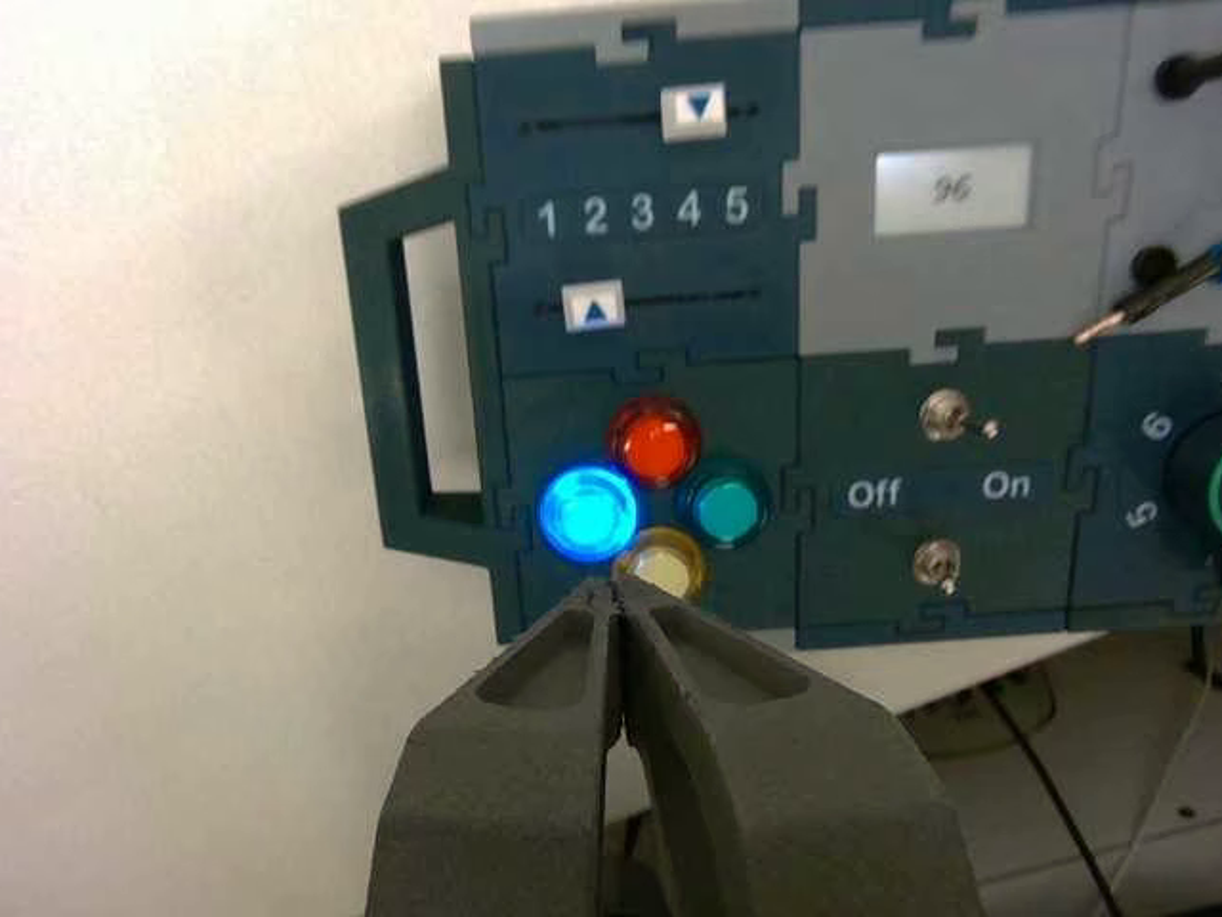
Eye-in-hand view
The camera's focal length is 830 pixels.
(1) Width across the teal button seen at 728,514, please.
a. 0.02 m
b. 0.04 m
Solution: a
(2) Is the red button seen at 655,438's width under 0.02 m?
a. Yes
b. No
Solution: b
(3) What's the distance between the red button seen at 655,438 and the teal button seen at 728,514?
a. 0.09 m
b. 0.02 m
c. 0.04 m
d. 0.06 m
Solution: c
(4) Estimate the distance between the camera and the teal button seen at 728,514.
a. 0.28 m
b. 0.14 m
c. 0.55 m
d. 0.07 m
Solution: a
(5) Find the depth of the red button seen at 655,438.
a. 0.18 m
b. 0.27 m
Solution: b
